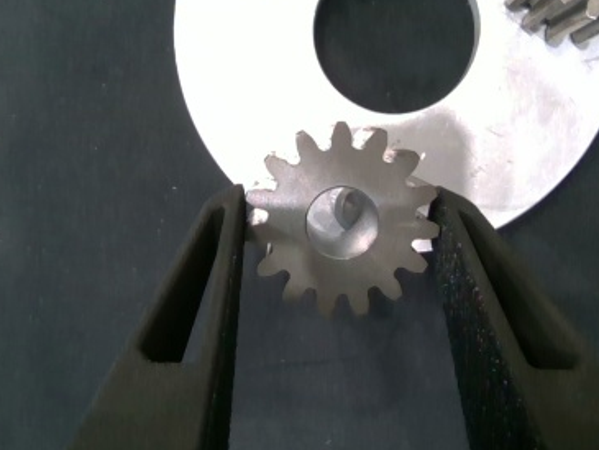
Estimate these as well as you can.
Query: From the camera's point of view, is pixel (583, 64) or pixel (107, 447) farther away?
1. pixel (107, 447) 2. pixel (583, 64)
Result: 2
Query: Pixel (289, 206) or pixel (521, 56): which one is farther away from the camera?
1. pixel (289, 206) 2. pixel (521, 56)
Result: 2
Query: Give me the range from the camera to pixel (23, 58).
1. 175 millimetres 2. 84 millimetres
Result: 1
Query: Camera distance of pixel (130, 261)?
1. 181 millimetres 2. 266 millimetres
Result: 1
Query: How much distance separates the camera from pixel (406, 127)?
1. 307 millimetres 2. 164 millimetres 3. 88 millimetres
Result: 2
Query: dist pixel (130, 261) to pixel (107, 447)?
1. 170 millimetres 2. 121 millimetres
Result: 2
